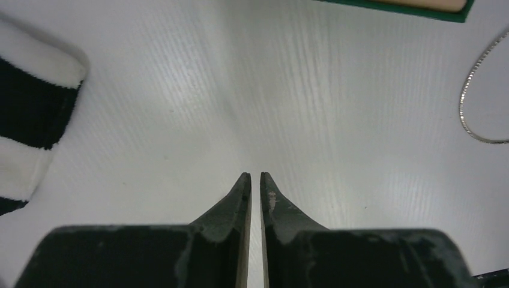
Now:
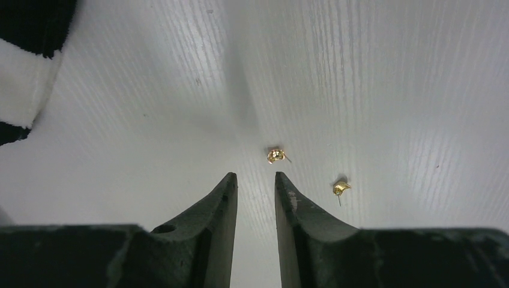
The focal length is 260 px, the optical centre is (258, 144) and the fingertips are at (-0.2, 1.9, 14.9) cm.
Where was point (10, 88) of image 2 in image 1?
[15, 172]
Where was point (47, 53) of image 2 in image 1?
[48, 146]
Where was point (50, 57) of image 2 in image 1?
[49, 149]
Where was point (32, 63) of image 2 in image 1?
[35, 153]
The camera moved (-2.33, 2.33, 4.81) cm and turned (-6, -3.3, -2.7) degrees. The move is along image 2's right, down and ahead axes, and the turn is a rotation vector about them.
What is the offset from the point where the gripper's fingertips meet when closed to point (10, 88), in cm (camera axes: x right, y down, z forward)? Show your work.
In image 1: (15, 172)
Lens distortion: small
With the camera's turn undone = (15, 172) rotated by (6, 3.3, 2.7) degrees = (42, 133)
Parallax in y = 133 - 88 = 45 px
Pixels from centre = 133 - 144 = -11 px
Depth = (focal length * move down - pixels from centre * move ahead) / parallax = (260 * 2.33 - (-11) * 4.81) / 45 = (605.8 - (-52.91)) / 45 = 658.71 / 45 = 14.6 cm
Right of the camera: about -14.1 cm
Down from the camera: about -3.2 cm
From the fingertips = (right, down, depth) - fingertips = (-14.1, -3.2, 14.6) - (-0.2, 1.9, 14.9) = (-13.9, -5.1, -0.3) cm
Would closing now pinch that exact spot? no
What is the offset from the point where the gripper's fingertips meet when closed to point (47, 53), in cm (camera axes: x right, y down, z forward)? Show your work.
In image 1: (48, 146)
Lens distortion: small
With the camera's turn undone = (48, 146) rotated by (6, 3.3, 2.7) degrees = (71, 110)
Parallax in y = 110 - 53 = 57 px
Pixels from centre = 110 - 144 = -34 px
Depth = (focal length * move down - pixels from centre * move ahead) / parallax = (260 * 2.33 - (-34) * 4.81) / 57 = (605.8 - (-163.54)) / 57 = 769.34 / 57 = 13.5 cm
Right of the camera: about -11.1 cm
Down from the camera: about -4.8 cm
From the fingertips = (right, down, depth) - fingertips = (-11.1, -4.8, 13.5) - (-0.2, 1.9, 14.9) = (-10.9, -6.7, -1.4) cm
Would closing now pinch that exact spot? no
